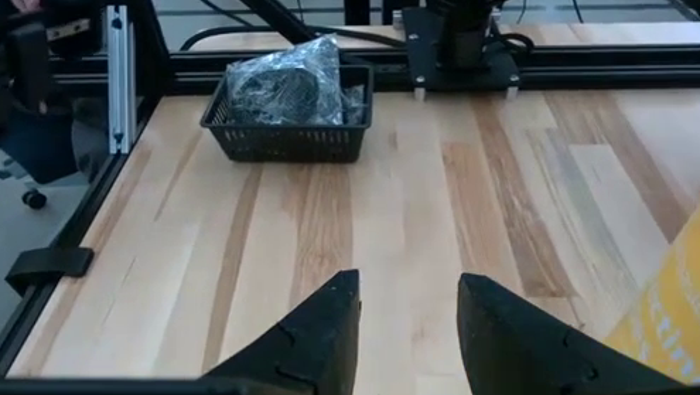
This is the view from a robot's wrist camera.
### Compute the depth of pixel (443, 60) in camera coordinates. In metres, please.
Close to 0.532 metres.

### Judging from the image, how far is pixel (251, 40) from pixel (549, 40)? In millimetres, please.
They're about 411 millimetres apart.

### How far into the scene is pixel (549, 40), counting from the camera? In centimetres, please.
Roughly 62.5 centimetres from the viewpoint.

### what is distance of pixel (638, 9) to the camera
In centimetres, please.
277.3 centimetres or so.

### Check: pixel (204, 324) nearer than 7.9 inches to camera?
no

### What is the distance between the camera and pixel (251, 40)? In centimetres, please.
Approximately 63.9 centimetres.

